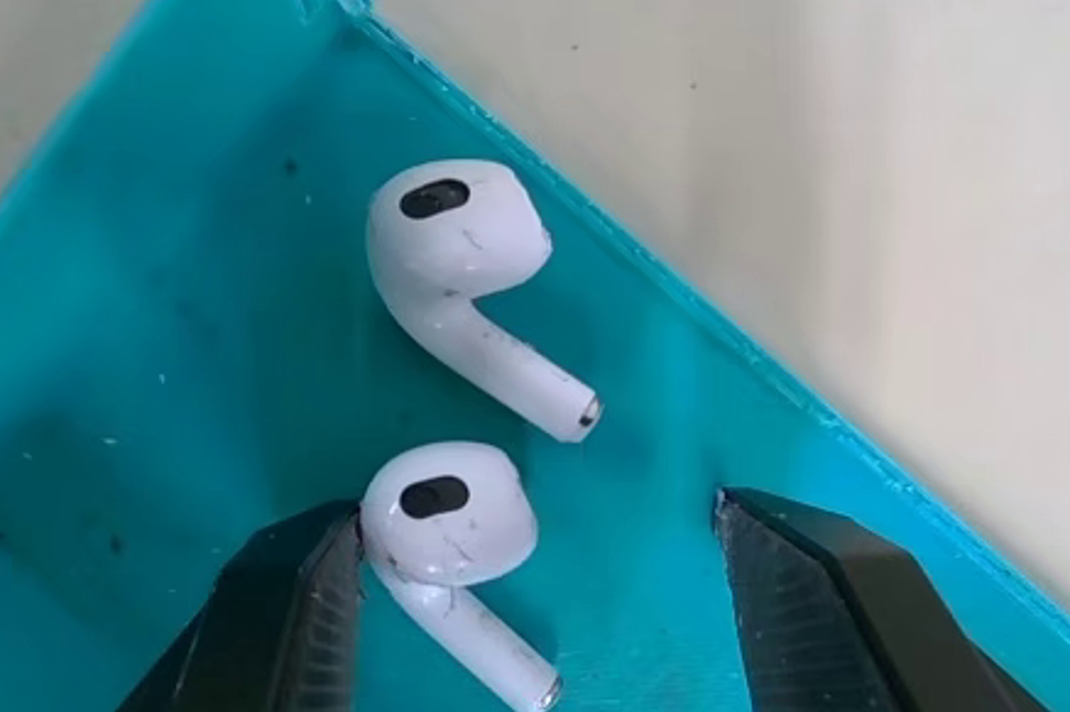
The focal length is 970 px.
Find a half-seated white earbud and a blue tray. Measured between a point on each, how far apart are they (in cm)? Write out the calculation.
Half-seated white earbud: at (456, 233), depth ≈ 9.1 cm
Blue tray: at (155, 363), depth ≈ 10.5 cm
Offset across the image ≈ 3.5 cm
Depth offset = 10.5 - 9.1 = 1.4 cm
Distance = √(offset across the image² + depth offset²) = √(3.5² + 1.4²) = 3.8 cm
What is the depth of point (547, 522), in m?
0.108
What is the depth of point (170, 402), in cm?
10.5
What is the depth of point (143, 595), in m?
0.108
